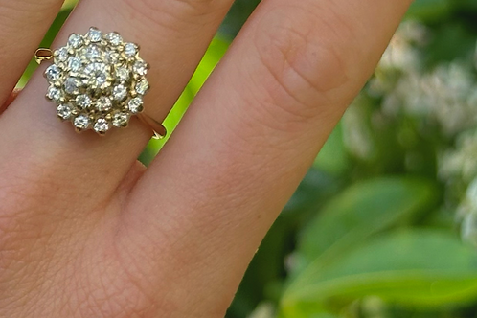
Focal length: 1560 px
**For this image, is the ring near <99, 81> less than 480 millimeters away from the camera?**
yes

**how far away is the spot at pixel <6, 171> from the camera in this shot**
roughly 201 millimeters

**please estimate depth for the spot at pixel <307, 42>**
roughly 203 millimeters

**Depth estimate for the spot at pixel <183, 198>, please.**
roughly 200 millimeters

